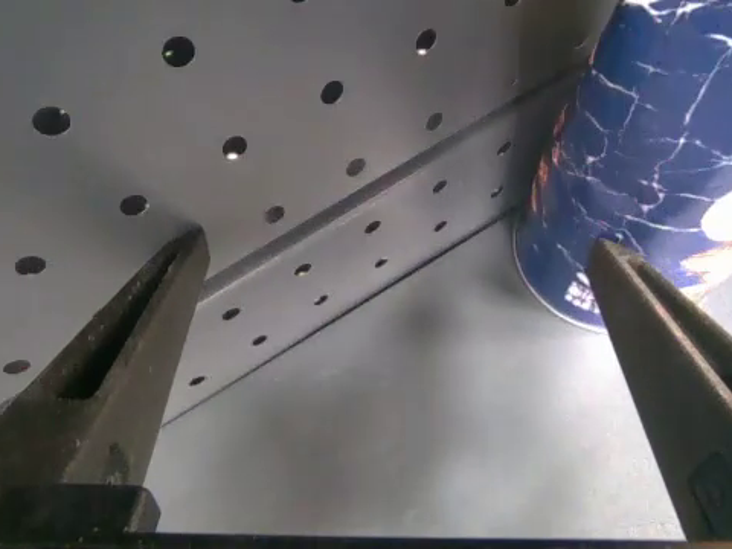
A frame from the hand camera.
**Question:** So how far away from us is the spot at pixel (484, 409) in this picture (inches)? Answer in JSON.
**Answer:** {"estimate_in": 6.0}

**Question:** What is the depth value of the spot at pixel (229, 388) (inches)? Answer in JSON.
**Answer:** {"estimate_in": 6.5}

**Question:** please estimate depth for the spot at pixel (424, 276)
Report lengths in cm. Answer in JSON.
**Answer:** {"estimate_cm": 17.8}

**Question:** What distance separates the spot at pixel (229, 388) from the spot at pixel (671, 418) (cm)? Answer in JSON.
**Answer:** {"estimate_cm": 12.6}

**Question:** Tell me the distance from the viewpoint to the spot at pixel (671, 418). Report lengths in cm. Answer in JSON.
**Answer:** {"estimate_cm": 9.3}

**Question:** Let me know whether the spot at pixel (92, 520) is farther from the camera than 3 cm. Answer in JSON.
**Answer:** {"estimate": true}

